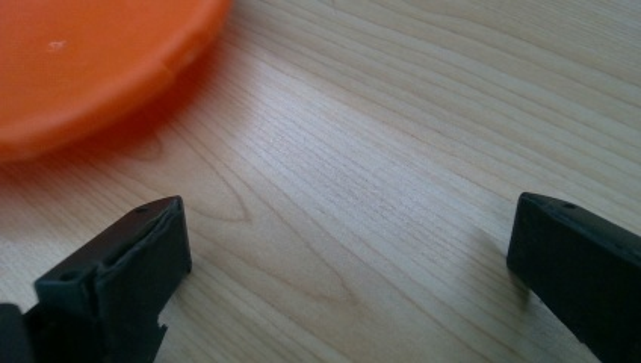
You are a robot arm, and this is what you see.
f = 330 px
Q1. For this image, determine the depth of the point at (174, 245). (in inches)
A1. 3.0

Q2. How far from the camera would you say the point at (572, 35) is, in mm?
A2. 138

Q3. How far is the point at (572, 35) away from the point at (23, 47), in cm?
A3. 22.5

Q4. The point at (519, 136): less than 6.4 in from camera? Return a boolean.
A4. true

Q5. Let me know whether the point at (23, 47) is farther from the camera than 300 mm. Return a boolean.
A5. false

